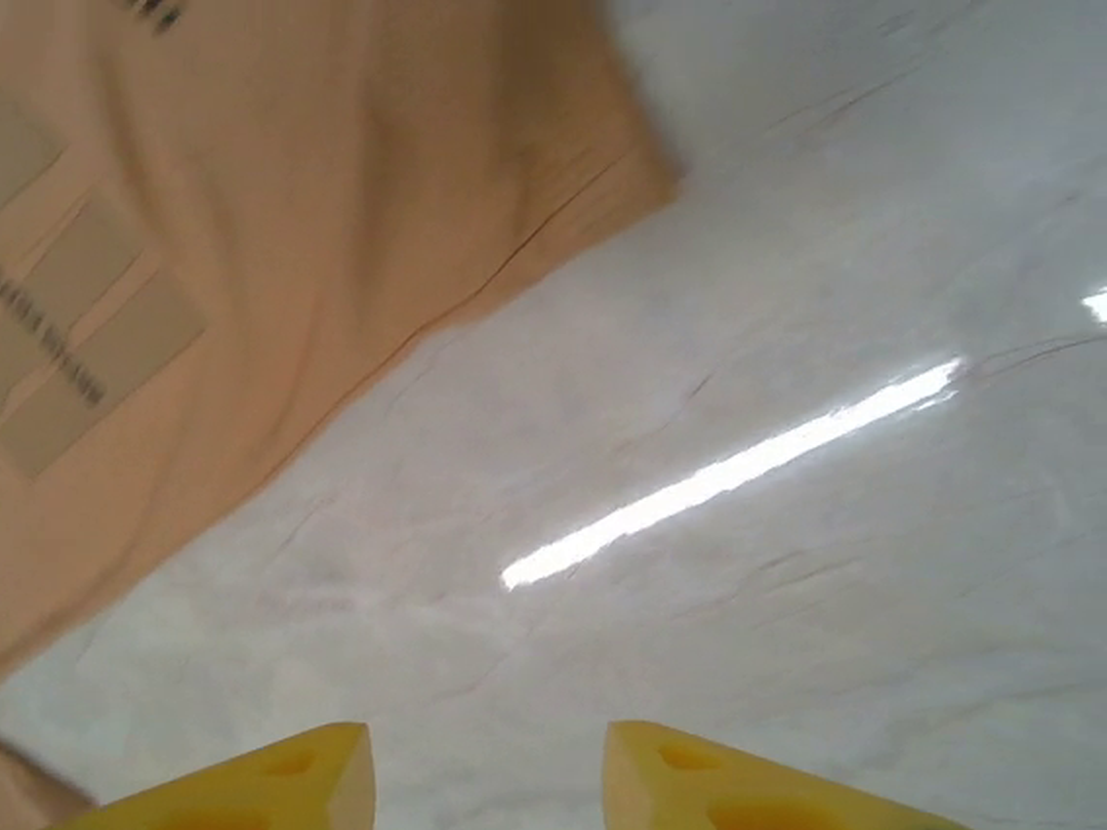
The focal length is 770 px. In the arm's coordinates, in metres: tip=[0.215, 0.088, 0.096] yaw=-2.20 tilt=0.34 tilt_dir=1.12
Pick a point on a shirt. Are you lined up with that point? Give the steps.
Shirt: at (211, 256)
Spot straight below the gripper: (614, 441)
Offset right in the image: about -0.093 m
Offset up in the image: about 0.034 m
Image right, in the arm's axes = (cos(yaw), sin(yaw)) = (cos(-2.20), sin(-2.20)) = (-0.589, -0.808)
Image up, in the arm's axes = (-sin(yaw), cos(yaw)) = (0.808, -0.589)
Move = offset right * image right + offset up * image up = -0.093 * (-0.589, -0.808) + 0.034 * (0.808, -0.589) = (0.082, 0.055) m
Goal = tip + move = (0.215, 0.088) + (0.082, 0.055) = (0.297, 0.143) m
Distance to move = sqrt(0.082^2 + 0.055^2) = 0.099 m
Lined up (within 0.02 m)? 0.099 >= 0.02, so no
